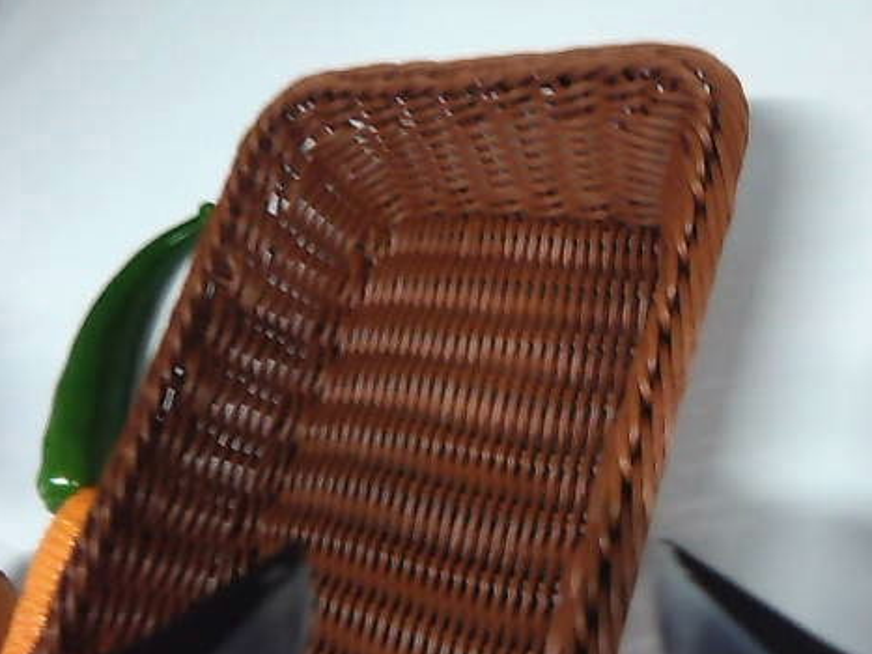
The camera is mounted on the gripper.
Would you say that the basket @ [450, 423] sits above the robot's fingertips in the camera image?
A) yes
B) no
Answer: A
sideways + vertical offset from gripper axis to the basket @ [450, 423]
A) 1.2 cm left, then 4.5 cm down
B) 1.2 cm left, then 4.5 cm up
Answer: A
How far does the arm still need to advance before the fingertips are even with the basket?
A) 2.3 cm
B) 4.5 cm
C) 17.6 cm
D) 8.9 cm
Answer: C
